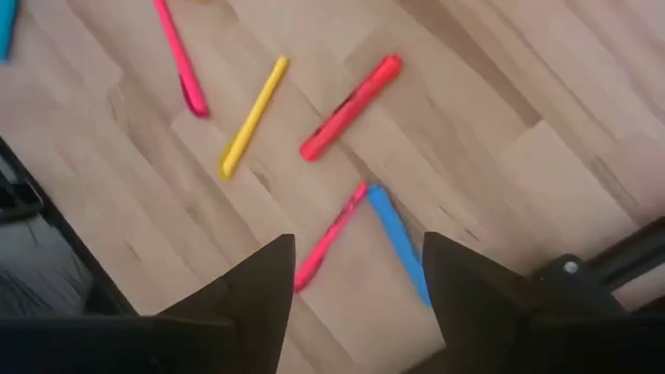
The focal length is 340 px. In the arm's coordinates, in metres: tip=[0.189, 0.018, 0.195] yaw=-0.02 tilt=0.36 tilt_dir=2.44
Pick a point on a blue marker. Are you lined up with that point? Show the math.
Blue marker: at (400, 242)
Going straight down, the gripper lands at: (405, 179)
Gap right in the image ≈ -0.002 m
Gap up in the image ≈ -0.056 m
Image right, in the arm's axes = (cos(yaw), sin(yaw)) = (cos(-0.02), sin(-0.02)) = (1.000, -0.020)
Image up, in the arm's axes = (-sin(yaw), cos(yaw)) = (0.020, 1.000)
Move = gap right × image right + gap up × image up = -0.002 × (1.000, -0.020) + (-0.056) × (0.020, 1.000) = (-0.003, -0.056) m
New position = tip + move = (0.189, 0.018) + (-0.003, -0.056) = (0.186, -0.038) m
Length of the move = √((-0.003)² + (-0.056)²) = 0.056 m
Lined up (within 0.02 m)? 0.056 ≥ 0.02, so no
